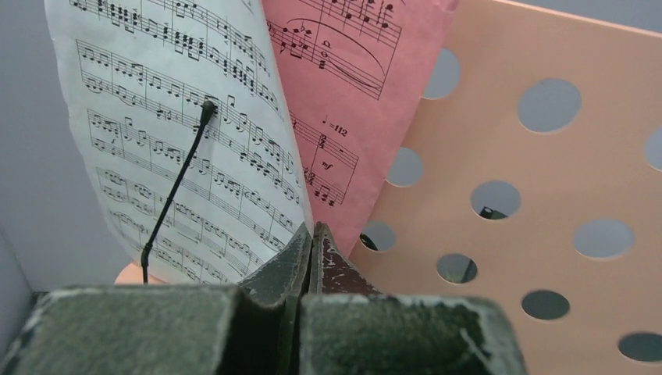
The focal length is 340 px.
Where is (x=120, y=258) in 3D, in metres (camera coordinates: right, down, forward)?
(-0.424, 0.140, 0.675)

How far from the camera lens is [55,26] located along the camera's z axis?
0.499ft

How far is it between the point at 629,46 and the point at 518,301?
11.6 centimetres

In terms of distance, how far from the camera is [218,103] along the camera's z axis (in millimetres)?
146

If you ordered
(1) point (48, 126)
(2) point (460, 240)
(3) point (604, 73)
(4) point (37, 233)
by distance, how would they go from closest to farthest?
(3) point (604, 73)
(2) point (460, 240)
(1) point (48, 126)
(4) point (37, 233)

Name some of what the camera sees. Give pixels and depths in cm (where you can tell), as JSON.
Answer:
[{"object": "white sheet-music page", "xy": [179, 133]}, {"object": "stand", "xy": [546, 196], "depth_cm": 13.6}, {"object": "red page", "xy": [344, 117], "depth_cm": 14.3}]

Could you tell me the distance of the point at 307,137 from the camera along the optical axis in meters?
0.153

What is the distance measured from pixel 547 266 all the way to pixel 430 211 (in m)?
0.057

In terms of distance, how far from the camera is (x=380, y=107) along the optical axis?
0.444 ft

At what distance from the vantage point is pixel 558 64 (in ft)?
0.374

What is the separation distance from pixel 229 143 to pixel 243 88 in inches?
1.10

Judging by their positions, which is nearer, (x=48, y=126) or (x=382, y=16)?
(x=382, y=16)

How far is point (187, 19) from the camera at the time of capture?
0.449 feet

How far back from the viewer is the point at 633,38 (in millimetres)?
104

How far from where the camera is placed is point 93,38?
152 mm

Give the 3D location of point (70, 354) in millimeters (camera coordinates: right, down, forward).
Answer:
(-23, 15, 30)

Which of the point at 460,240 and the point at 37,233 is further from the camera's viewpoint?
the point at 37,233

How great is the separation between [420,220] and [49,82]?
54.2 centimetres
